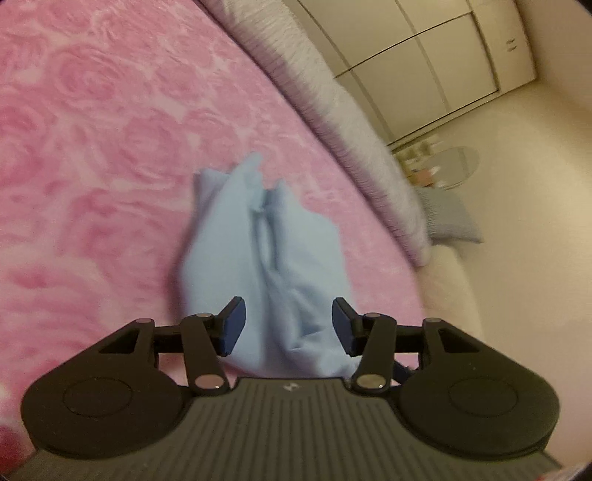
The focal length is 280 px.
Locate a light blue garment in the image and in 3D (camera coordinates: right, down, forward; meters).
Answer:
[259, 259], at (-0.030, 0.023, 0.267)

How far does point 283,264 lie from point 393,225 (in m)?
0.993

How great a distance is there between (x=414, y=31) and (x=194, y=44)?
1.968 metres

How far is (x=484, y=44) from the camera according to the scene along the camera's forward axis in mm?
1407

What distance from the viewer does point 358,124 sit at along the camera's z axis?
2.970ft

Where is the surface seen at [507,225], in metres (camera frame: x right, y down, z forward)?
(1.339, -0.061, 1.303)

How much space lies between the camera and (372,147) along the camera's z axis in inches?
37.09

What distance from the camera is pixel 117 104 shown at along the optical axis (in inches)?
8.20

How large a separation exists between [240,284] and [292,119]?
566mm

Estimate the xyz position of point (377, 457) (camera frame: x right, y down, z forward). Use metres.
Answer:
(0.016, 0.041, 0.036)

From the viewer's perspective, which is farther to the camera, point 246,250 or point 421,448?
point 246,250

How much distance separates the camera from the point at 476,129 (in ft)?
5.808

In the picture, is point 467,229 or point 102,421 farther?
point 467,229

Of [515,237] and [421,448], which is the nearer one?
[421,448]

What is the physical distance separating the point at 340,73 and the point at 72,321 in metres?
2.224

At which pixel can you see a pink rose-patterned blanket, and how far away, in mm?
(93, 148), 170 mm

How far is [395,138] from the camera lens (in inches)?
89.03

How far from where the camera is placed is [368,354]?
0.072 metres

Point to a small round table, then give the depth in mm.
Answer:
(451,167), 1781 mm

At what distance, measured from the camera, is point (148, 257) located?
18.4 cm
